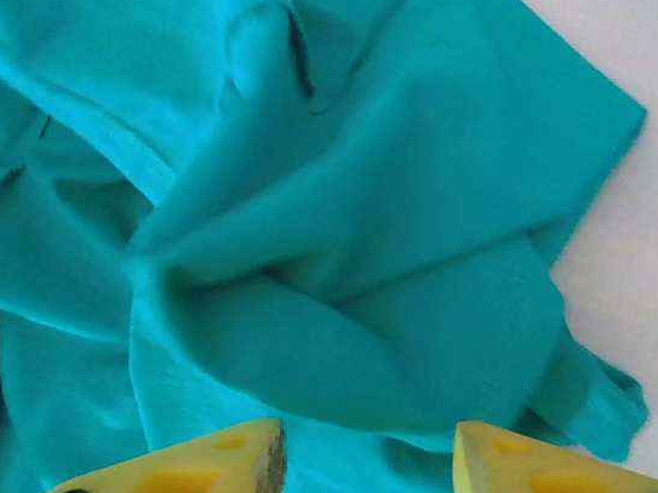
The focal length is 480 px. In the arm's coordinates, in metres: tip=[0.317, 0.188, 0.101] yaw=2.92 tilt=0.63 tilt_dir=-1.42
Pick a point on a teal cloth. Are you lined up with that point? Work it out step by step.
Teal cloth: pixel (289, 200)
Spot straight below the gripper: (396, 418)
Error right in the image: about -0.028 m
Error up in the image: about 0.056 m
Image right, in the arm's axes = (cos(yaw), sin(yaw)) = (cos(2.92), sin(2.92)) = (-0.976, 0.220)
Image up, in the arm's axes = (-sin(yaw), cos(yaw)) = (-0.220, -0.976)
Move = error right * image right + error up * image up = -0.028 * (-0.976, 0.220) + 0.056 * (-0.220, -0.976) = (0.015, -0.061) m
New position = tip + move = (0.317, 0.188) + (0.015, -0.061) = (0.332, 0.127) m
Length of the move = sqrt(0.015^2 + (-0.061)^2) = 0.063 m
Lined up (within 0.02 m)? 0.063 >= 0.02, so no
